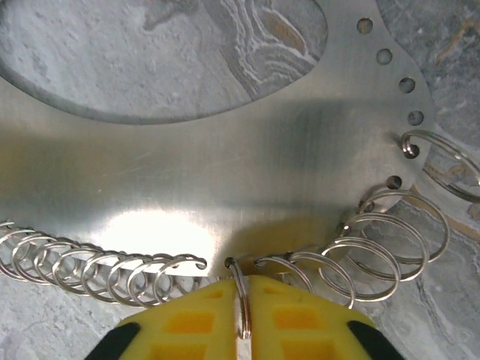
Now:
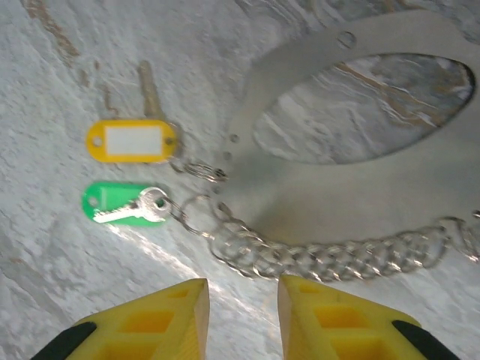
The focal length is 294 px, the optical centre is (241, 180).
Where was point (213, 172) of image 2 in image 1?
hidden
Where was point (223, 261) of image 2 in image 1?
out of view
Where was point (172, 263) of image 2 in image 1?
out of view
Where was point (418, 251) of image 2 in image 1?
out of view
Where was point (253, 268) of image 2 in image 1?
out of view
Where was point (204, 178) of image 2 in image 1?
hidden
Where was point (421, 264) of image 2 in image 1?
out of view
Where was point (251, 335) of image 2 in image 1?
out of view
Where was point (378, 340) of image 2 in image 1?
on the gripper
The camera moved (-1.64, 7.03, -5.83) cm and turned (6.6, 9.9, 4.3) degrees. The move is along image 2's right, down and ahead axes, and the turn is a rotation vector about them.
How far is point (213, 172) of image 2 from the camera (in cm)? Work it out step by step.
Match in image 1: hidden, so can't triangulate
Estimated depth ≈ 15.5 cm
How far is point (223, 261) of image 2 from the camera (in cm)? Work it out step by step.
Match in image 1: out of view, so can't triangulate
Estimated depth ≈ 15.9 cm
